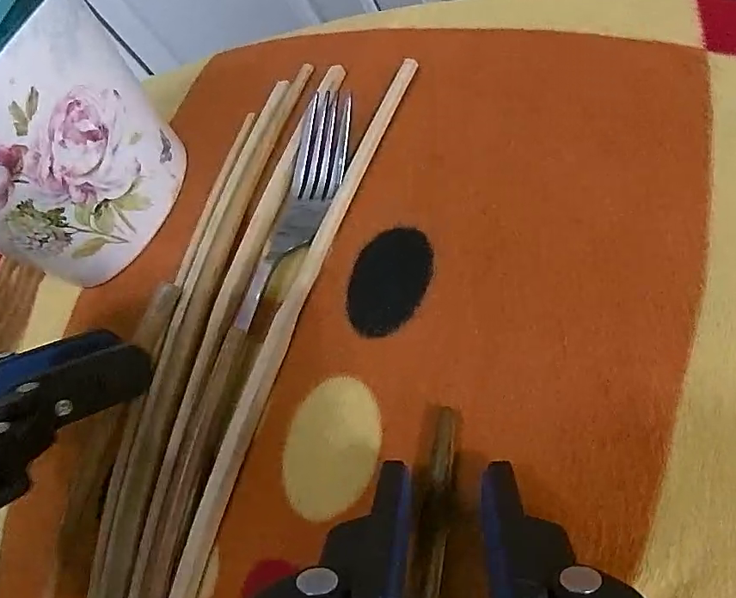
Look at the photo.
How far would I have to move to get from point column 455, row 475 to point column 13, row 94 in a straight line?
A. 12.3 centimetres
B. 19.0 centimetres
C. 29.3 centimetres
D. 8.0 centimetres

B

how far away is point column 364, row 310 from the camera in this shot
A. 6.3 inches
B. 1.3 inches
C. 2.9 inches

A

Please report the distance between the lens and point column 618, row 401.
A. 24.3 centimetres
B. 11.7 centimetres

B

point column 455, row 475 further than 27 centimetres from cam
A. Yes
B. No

B

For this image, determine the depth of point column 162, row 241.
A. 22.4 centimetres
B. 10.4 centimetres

A

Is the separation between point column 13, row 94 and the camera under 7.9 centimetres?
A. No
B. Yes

A

